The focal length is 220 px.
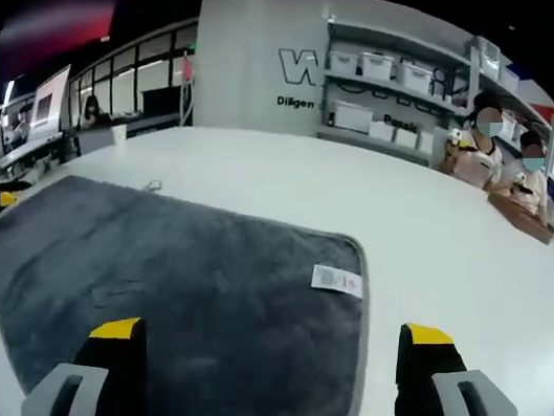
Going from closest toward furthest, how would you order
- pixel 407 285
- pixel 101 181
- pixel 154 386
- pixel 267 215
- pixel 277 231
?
pixel 154 386
pixel 407 285
pixel 277 231
pixel 267 215
pixel 101 181

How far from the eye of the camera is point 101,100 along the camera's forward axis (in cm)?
365.4

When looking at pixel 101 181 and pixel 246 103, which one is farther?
pixel 246 103

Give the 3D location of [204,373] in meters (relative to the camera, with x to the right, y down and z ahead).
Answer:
(-0.046, 0.108, 0.110)

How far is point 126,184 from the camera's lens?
0.372 meters

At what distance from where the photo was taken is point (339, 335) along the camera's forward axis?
14.8 centimetres

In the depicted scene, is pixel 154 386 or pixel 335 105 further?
pixel 335 105

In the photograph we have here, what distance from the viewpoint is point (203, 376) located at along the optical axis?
4.25 inches

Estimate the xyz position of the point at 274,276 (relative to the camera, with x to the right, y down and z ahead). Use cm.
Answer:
(-0.2, 6.4, 20.3)

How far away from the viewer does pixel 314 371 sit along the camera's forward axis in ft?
0.394

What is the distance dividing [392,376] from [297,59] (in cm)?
285.5

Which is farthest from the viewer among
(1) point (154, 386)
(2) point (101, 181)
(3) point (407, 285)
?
(2) point (101, 181)

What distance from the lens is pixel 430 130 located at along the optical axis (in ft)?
6.784

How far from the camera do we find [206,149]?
2.085ft

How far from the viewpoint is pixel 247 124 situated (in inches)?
107.63

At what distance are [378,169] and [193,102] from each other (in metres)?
2.661

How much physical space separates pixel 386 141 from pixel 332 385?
226.7 centimetres

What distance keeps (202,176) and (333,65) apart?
80.02 inches

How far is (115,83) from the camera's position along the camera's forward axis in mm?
3390

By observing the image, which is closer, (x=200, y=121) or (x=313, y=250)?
(x=313, y=250)

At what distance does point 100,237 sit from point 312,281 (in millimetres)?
265

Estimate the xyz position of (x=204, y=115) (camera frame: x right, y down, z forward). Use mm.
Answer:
(-959, -1269, 2719)

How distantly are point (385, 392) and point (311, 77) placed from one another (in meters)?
2.778
